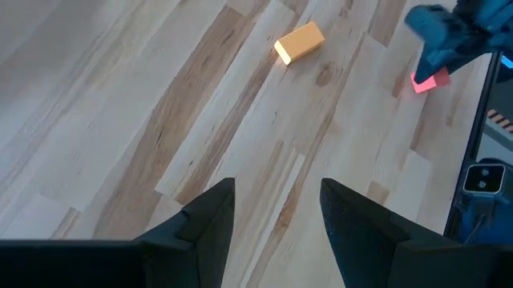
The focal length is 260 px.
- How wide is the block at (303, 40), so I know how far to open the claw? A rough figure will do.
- ~0.03 m
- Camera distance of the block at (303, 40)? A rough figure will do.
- ~0.32 m
